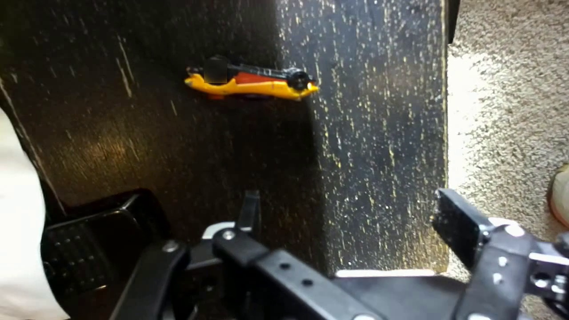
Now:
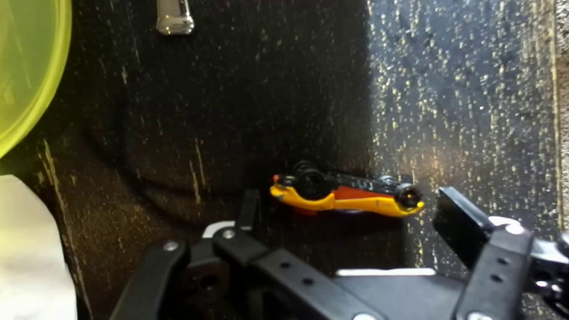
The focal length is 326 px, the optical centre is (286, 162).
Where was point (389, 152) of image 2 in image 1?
[294, 46]
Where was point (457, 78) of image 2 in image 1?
out of view
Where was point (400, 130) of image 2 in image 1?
[303, 24]
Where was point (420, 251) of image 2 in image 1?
[326, 134]
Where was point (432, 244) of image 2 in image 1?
[335, 127]
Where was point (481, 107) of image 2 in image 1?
[375, 1]
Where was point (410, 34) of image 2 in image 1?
out of view
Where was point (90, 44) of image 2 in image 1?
out of view
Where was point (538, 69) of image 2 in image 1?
out of view
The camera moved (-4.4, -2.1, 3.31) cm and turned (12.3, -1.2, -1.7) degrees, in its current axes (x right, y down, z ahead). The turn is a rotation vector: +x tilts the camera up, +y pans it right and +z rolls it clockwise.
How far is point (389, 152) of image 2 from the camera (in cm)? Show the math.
In image 1: (294, 46)
Lens distortion: small
Corrected for the turn = (294, 46) rotated by (-12.3, 1.2, 1.7) degrees = (303, 121)
Disparity in x = 303 - 389 = -86 px
Pixels from centre = 303 - 286 = 17 px
Depth = (focal length * move right - pixels from centre * move ahead) / disparity = (326 * (-4.4) - 17 * 3.31) / (-86) = (-1434.4 - 56.27) / (-86) = -1490.67 / (-86) = 17.3 cm
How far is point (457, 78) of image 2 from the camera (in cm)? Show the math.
In image 1: out of view, so can't triangulate
Depth ~ 17.0 cm
